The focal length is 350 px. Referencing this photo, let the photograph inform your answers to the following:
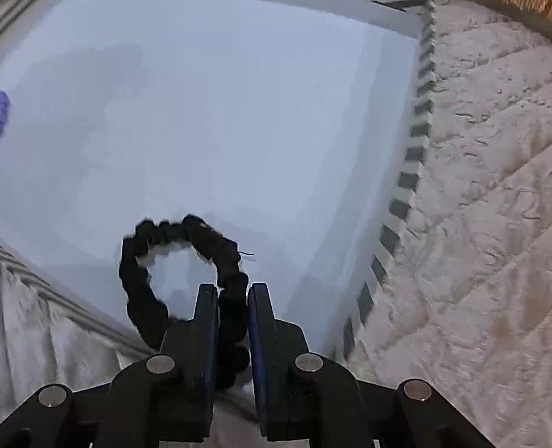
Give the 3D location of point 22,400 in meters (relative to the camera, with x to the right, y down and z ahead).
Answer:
(-0.117, 0.088, 0.119)

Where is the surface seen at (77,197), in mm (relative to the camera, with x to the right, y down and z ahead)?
(-101, -13, 158)

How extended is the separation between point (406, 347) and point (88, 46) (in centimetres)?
27.2

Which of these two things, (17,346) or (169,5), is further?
(169,5)

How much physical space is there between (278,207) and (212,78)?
0.088m

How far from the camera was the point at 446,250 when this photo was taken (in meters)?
0.143

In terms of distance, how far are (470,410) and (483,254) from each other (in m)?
0.069

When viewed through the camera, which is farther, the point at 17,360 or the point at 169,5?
the point at 169,5

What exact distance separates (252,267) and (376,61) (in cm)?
13.7

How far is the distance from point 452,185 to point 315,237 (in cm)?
7.4

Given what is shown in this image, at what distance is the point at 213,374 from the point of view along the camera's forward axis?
0.260 feet

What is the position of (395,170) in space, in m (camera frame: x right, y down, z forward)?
(0.055, -0.024, 0.154)

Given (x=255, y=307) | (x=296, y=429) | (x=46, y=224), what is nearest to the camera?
(x=296, y=429)

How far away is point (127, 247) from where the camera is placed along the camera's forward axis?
139 millimetres

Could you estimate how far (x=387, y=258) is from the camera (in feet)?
0.374

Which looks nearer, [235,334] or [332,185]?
[235,334]

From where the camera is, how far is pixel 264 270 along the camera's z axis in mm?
141

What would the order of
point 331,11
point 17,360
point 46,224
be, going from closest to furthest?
point 17,360 → point 46,224 → point 331,11

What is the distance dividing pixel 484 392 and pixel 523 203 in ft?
0.307

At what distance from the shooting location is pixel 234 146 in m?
0.164

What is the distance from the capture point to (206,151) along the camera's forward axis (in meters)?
0.163

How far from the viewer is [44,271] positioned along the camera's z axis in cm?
14.4

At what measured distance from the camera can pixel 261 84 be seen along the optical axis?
178 millimetres
